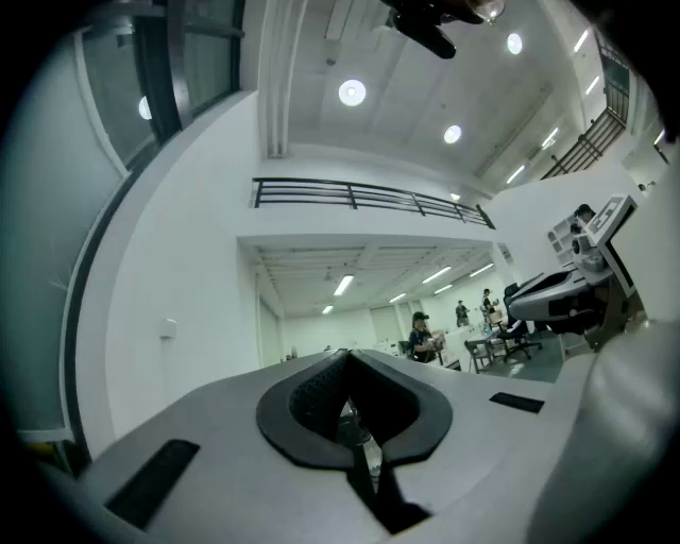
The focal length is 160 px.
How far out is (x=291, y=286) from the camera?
3.908 meters

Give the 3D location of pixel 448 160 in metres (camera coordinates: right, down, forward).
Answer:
(3.406, -3.594, 4.068)

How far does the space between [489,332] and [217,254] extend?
373.1 centimetres

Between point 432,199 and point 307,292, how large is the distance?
4107mm

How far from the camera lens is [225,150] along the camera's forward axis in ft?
3.679

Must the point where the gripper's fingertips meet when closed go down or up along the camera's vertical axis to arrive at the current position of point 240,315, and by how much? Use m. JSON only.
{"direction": "down", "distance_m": 0.464}

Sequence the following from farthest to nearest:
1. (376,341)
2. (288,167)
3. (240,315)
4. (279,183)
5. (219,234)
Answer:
1. (376,341)
2. (288,167)
3. (279,183)
4. (240,315)
5. (219,234)

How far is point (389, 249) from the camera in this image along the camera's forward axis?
319.9 cm

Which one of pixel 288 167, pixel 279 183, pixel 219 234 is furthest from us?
pixel 288 167

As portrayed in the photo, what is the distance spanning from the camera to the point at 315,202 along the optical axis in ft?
7.826

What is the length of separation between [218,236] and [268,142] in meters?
2.732

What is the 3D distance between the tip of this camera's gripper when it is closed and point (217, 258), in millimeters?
1553

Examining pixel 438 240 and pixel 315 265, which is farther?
pixel 315 265

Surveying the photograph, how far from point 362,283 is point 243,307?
10.965ft

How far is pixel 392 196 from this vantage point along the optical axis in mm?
2994

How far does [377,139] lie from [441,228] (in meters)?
3.035

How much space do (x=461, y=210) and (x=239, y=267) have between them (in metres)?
5.095

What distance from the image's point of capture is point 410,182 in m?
3.846

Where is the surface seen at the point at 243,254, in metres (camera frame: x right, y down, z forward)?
(-1.382, -0.229, 1.996)

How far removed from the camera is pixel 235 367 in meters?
1.225

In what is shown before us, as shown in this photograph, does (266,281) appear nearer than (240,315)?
No

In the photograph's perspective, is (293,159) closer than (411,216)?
No

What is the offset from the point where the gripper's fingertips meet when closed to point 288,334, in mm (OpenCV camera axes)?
(-2266, 2510, 5950)

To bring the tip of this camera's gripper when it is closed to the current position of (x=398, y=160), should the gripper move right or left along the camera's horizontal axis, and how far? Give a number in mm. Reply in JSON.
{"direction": "right", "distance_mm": 1423}

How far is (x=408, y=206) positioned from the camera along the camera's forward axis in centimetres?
301.4

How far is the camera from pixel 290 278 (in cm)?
352.1

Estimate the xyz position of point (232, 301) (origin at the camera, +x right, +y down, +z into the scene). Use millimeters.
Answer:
(-1171, 316, 1465)
